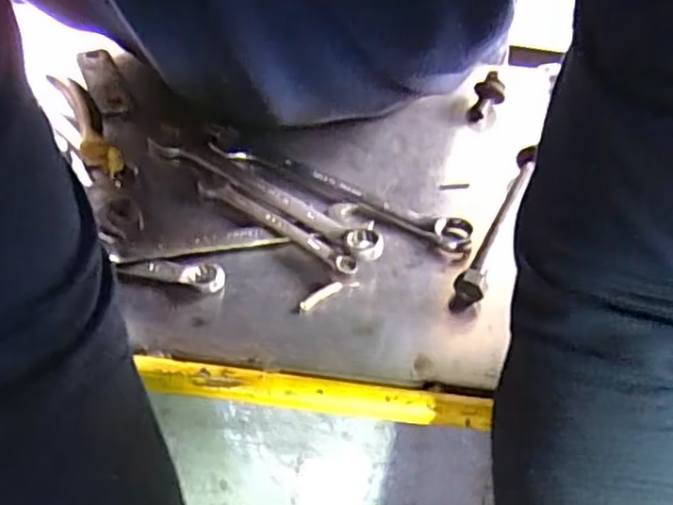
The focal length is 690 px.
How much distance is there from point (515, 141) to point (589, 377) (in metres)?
0.33

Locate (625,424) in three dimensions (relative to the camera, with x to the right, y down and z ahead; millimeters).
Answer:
(112, 66, 265)

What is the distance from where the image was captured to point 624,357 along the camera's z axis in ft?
0.89

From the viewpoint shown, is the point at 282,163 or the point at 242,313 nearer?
the point at 242,313

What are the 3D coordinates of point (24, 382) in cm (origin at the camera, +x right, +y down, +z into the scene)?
(-11.2, 4.7, 24.8)

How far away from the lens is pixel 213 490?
36.6 centimetres

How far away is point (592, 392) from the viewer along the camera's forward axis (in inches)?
10.78

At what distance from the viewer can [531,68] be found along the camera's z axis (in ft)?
1.85

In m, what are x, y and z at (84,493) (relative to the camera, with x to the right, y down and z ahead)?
(-0.095, 0.090, 0.258)

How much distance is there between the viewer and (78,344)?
0.27 metres

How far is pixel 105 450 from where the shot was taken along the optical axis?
0.27m

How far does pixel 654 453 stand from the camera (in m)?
0.26

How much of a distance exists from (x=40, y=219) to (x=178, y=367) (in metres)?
0.11

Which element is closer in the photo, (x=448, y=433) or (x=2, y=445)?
(x=2, y=445)

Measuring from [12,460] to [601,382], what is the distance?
223 mm

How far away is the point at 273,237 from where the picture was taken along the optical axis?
399 millimetres

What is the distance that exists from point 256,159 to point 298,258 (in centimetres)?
8.3

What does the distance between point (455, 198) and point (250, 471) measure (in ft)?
1.00

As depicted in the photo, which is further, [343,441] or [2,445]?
[343,441]

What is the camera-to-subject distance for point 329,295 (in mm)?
380

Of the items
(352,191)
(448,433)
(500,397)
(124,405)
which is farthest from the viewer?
(352,191)

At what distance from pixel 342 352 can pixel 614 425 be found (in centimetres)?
14.0

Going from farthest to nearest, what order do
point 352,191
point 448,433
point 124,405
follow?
point 352,191
point 448,433
point 124,405
